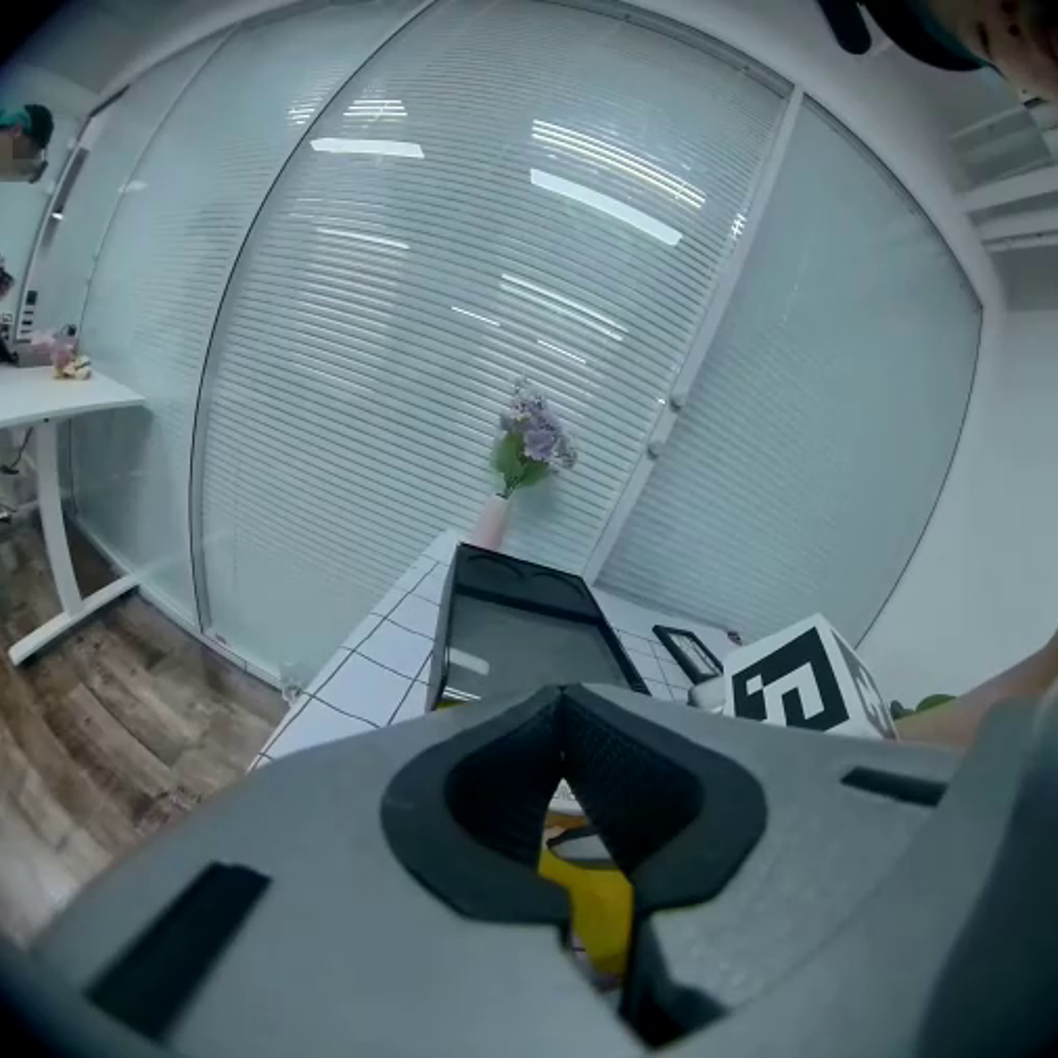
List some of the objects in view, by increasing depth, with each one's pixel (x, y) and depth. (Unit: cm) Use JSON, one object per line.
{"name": "white desk", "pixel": [379, 676], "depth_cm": 26.5}
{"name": "black tray", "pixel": [507, 624], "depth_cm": 33.3}
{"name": "purple flower bouquet", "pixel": [532, 444], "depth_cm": 46.3}
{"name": "green object", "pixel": [509, 461], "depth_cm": 52.1}
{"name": "pink vase", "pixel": [490, 530], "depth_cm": 56.8}

